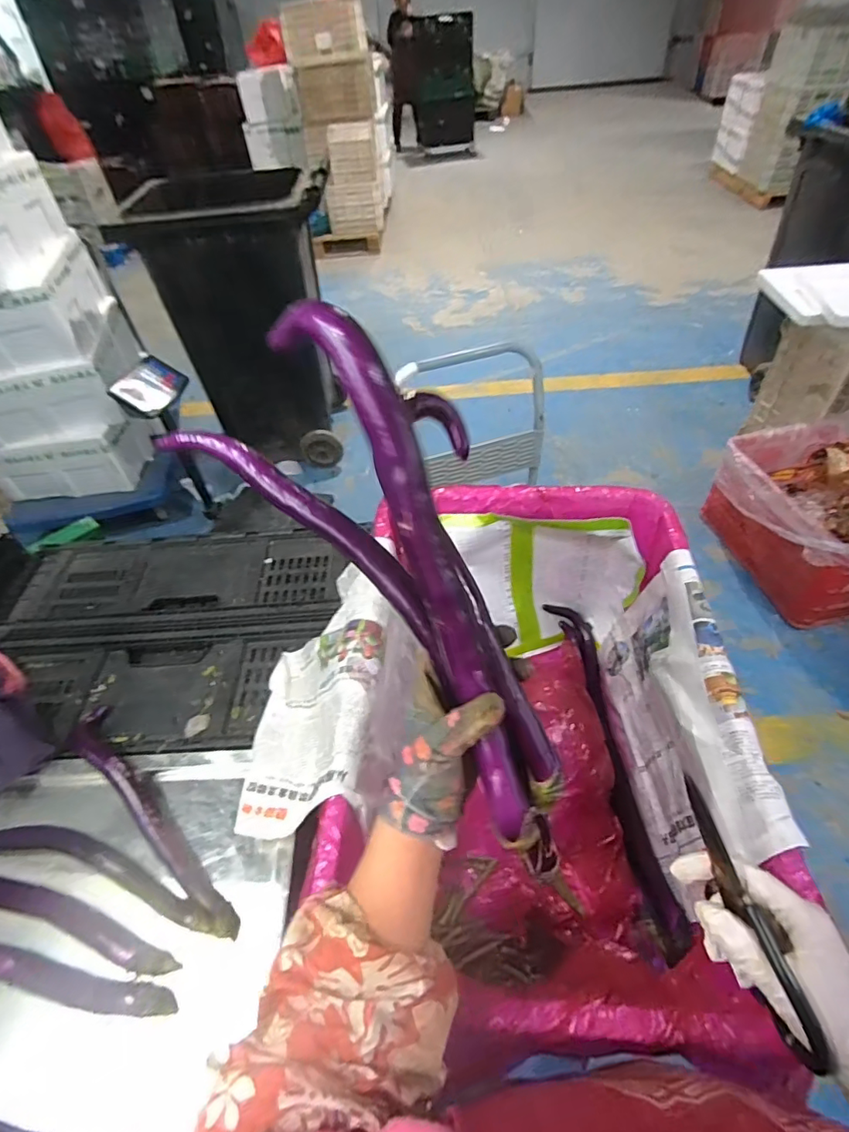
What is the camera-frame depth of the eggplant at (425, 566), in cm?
33.8
